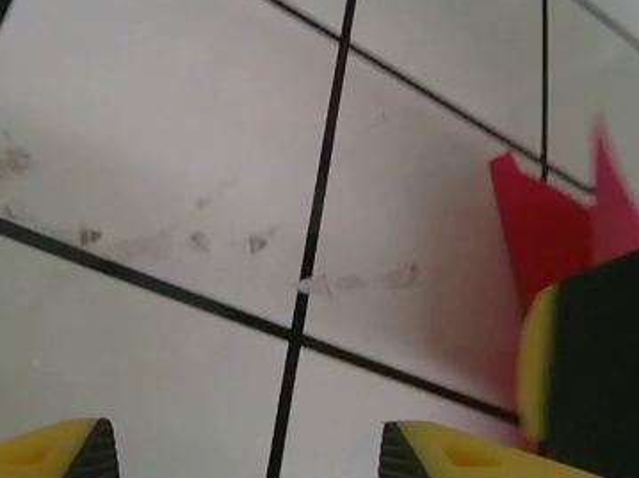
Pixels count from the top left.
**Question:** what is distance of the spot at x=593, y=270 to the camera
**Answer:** 16.1 cm.

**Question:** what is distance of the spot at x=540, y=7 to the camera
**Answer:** 31.0 cm.

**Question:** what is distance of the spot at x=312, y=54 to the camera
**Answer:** 22.0 cm.

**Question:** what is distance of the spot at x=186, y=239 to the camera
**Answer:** 17.6 cm.

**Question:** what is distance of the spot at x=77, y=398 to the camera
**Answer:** 15.0 cm.

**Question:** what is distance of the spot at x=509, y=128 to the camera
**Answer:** 27.3 cm.

